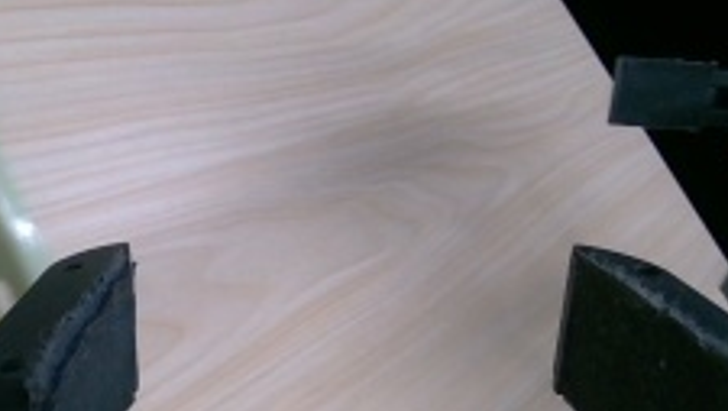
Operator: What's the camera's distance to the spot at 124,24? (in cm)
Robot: 28.3 centimetres.
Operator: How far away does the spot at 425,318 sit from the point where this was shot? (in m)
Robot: 0.319 metres.
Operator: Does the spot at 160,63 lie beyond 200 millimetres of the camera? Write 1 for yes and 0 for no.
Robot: 1
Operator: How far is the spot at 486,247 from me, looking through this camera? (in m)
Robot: 0.373 metres.
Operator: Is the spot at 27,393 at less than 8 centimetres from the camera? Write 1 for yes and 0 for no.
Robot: 1
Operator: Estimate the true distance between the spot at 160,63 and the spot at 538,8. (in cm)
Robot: 35.2 centimetres.
